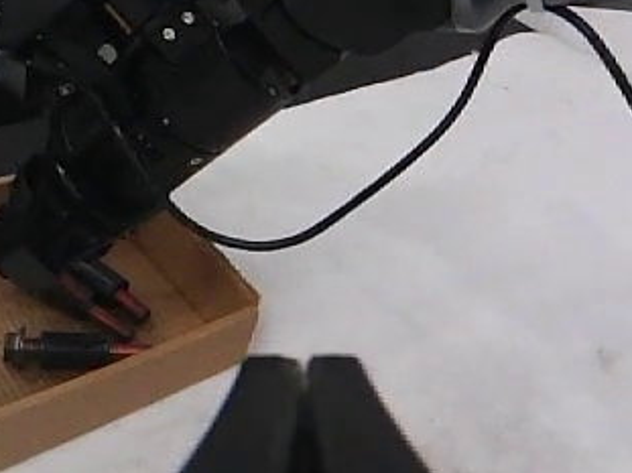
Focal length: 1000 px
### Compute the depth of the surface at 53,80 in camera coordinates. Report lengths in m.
0.425 metres

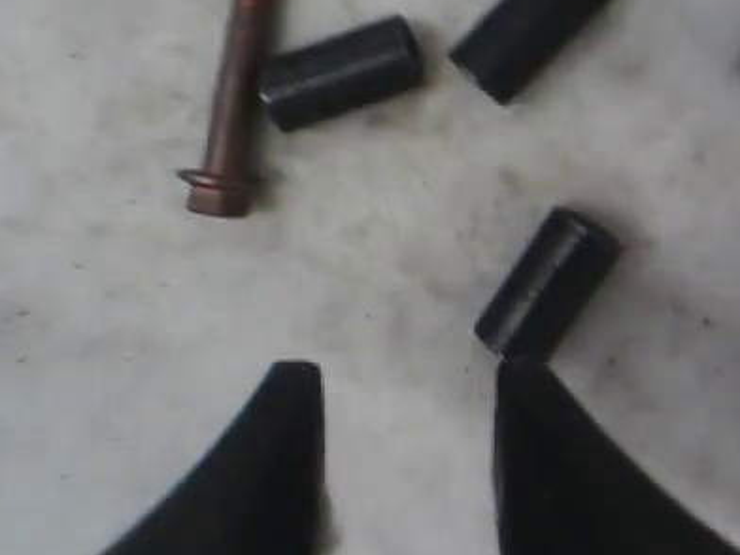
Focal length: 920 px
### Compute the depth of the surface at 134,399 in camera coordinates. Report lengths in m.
0.233 metres

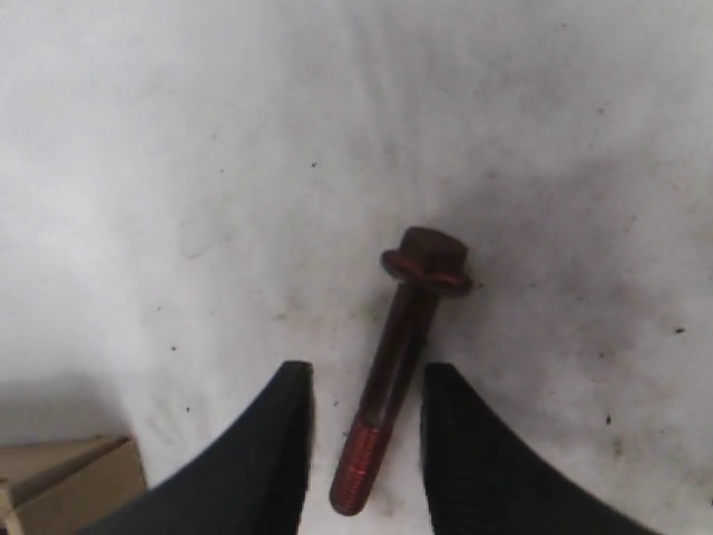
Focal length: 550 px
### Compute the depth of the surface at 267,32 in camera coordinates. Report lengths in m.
0.139 metres

